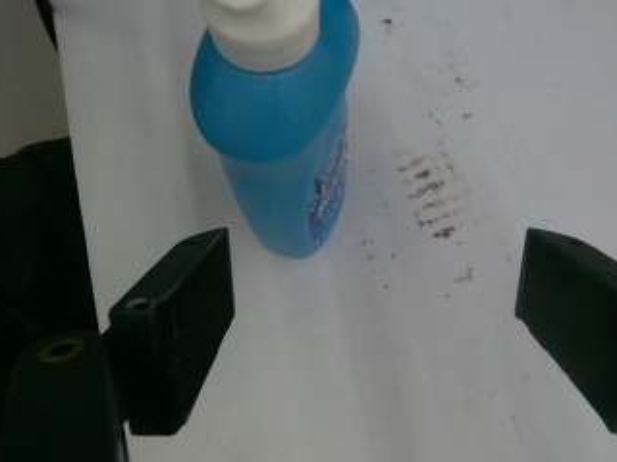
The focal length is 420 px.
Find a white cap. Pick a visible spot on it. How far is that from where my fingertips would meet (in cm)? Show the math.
Where the fingertips would meet: at (369, 255), depth ≈ 11.2 cm
White cap: at (265, 31), depth ≈ 11.0 cm
Ahead = object depth - fingertip depth = 11.0 - 11.2 = -0.2 cm
Right of the fingertips ≈ -2.8 cm
Down from the fingertips ≈ -5.9 cm
Distance = √(ahead² + right² + down²) = √((-0.2)² + (-2.8)² + (-5.9)²) = 6.5 cm
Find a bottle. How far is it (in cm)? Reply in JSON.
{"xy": [276, 56], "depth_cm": 11.8}
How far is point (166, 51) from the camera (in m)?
0.33
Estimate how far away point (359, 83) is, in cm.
32.3
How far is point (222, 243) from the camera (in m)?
0.10
